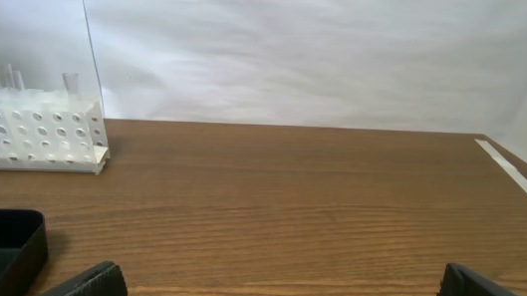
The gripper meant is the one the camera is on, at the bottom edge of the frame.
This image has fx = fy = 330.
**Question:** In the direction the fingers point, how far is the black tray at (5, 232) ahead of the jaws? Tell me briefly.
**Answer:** Roughly 165 millimetres.

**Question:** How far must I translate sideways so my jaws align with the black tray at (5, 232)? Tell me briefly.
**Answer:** 260 millimetres left, approximately.

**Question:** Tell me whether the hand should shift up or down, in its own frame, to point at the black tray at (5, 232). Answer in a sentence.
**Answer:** Go down.

